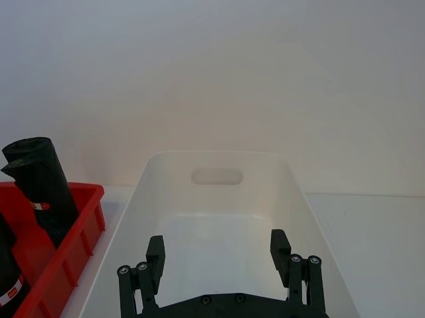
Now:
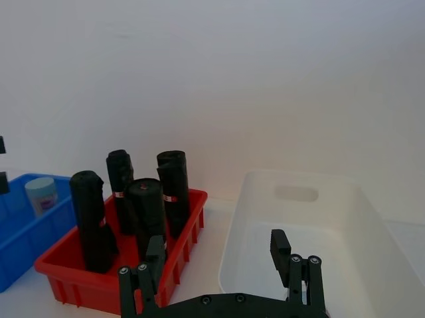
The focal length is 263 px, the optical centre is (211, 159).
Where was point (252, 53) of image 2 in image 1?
out of view
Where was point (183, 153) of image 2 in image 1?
[48, 140]
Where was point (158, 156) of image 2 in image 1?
[5, 149]
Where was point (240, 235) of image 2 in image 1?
[145, 241]
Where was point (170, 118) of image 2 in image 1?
[46, 88]
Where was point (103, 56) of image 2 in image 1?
out of view
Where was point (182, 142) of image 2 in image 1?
[70, 120]
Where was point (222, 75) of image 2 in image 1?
[106, 24]
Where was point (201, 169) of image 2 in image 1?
[101, 152]
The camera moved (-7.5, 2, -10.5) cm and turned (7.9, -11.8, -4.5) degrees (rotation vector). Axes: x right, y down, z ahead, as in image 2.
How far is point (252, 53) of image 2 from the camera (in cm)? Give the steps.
In image 1: out of view, so can't triangulate
Depth ≈ 47.8 cm
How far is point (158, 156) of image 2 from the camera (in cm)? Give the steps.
In image 1: (5, 149)
Lens distortion: small
Without the rotation = (5, 149) rotated by (-7.9, 11.8, 4.5) degrees = (81, 172)
Disparity in x = 81 − 158 = -77 px
Pixels from centre = 81 − 211 = -130 px
Depth = (focal length × move right − pixels from centre × move ahead) / disparity = (263 × (-7.5) − (-130) × (-10.5)) / (-77) = (-1972.5 − 1365) / (-77) = -3337.5 / (-77) = 43.3 cm
